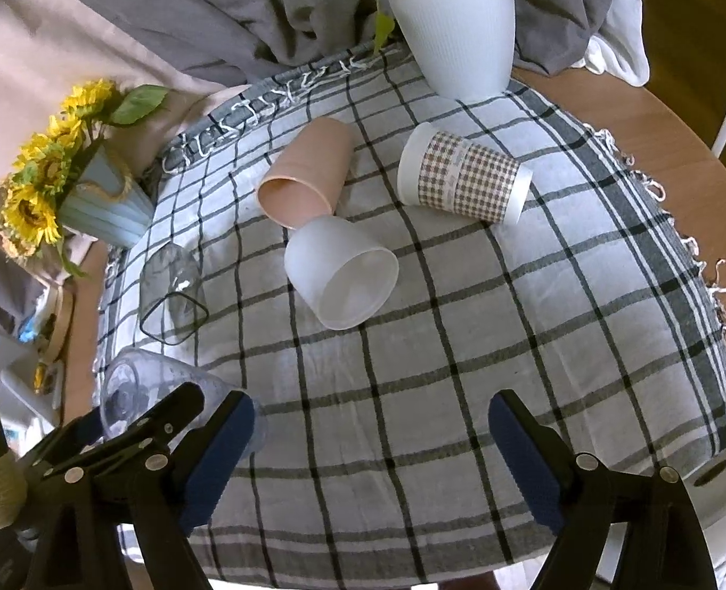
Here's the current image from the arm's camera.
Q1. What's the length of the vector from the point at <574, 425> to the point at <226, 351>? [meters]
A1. 0.290

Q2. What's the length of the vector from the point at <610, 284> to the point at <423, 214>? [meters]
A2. 0.166

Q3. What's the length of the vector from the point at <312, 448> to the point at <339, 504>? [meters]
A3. 0.046

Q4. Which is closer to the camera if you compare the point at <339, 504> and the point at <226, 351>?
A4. point at <339, 504>

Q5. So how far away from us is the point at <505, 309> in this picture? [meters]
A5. 0.217

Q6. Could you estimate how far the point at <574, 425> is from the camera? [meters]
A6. 0.167

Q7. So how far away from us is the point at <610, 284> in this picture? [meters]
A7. 0.194

